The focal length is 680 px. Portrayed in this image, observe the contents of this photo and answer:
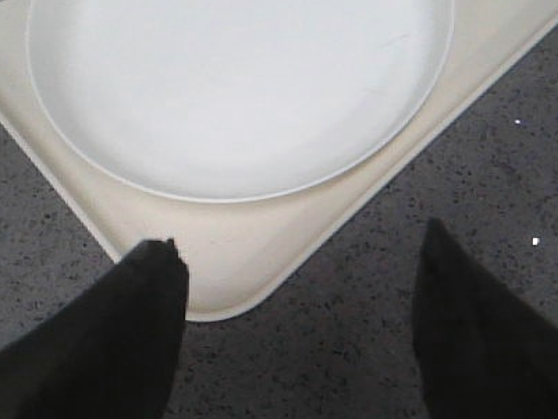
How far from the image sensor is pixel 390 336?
0.254 meters

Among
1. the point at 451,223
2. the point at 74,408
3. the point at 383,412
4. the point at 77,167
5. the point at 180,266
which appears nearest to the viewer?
the point at 74,408

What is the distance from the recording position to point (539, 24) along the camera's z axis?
0.943 feet

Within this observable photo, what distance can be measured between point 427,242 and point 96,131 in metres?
0.204

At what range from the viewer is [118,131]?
29.1 centimetres

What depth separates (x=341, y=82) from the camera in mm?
287

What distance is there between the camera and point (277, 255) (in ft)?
0.871

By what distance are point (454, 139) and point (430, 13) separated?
57mm

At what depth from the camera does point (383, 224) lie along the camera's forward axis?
26.8cm

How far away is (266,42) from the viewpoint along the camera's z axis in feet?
0.980

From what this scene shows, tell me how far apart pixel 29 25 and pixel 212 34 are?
78 millimetres

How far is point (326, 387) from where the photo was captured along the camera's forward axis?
0.250 meters

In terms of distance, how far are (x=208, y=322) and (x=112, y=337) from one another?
0.566 feet

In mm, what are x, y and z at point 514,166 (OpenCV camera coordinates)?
(94, -17, 270)

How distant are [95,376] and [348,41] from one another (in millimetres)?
233

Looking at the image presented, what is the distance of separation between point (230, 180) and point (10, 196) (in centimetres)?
9.4

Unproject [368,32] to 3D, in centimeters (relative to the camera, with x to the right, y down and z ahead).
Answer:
(3.9, -7.8, 29.4)

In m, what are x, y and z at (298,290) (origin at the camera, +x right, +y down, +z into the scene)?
(0.007, 0.030, 0.263)

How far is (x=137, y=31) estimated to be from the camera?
0.308 meters

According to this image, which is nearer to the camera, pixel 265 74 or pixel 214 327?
pixel 214 327

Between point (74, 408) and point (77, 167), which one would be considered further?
point (77, 167)

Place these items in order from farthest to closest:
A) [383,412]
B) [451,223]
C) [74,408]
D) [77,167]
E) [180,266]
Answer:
[77,167] > [451,223] > [383,412] > [180,266] > [74,408]

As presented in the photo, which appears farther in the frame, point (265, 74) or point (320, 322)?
point (265, 74)
